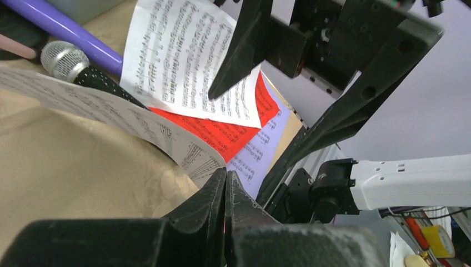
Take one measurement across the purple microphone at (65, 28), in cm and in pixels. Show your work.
Physical size ~ 3.0 cm
Edges: (59, 38), (71, 20)
Apparent size = sqrt((71 - 59)**2 + (38 - 20)**2) = 22 px
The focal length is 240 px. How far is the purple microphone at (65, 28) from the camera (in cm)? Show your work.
Distance from the camera = focal length * physical size / apparent size = 240 * 3.0 / 22 = 32.7 cm
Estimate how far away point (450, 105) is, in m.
0.508
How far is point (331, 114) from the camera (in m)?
0.173
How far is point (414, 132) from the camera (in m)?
0.570
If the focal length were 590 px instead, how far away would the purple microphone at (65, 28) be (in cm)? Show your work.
Distance from the camera = focal length * physical size / apparent size = 590 * 3.0 / 22 = 80.5 cm
